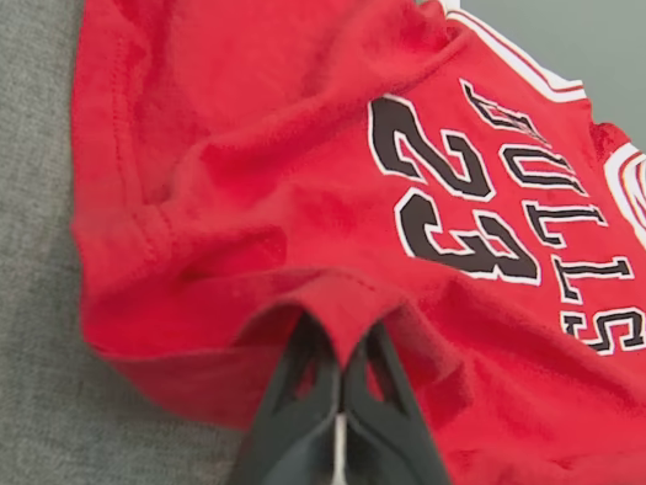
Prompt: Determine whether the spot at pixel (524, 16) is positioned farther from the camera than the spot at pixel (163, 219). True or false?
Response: True.

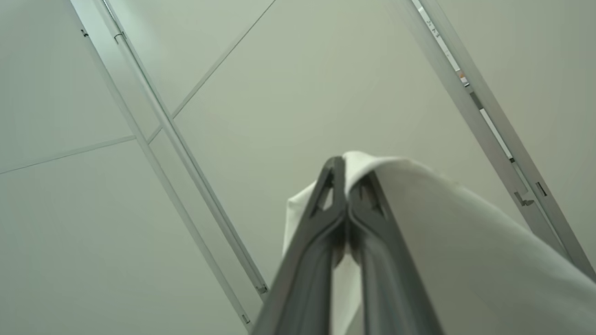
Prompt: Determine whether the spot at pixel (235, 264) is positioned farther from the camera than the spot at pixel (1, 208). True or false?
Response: True.

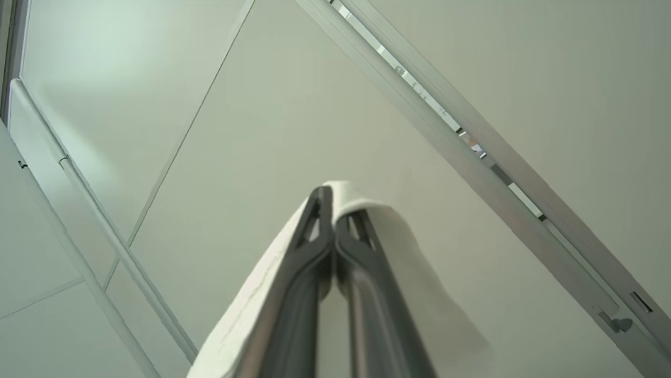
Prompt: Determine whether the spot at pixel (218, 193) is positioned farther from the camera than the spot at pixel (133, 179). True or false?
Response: False.

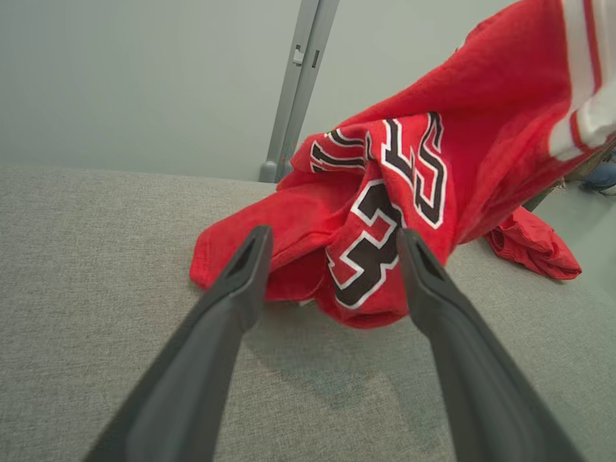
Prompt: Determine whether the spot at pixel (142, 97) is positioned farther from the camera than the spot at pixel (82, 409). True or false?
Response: True.

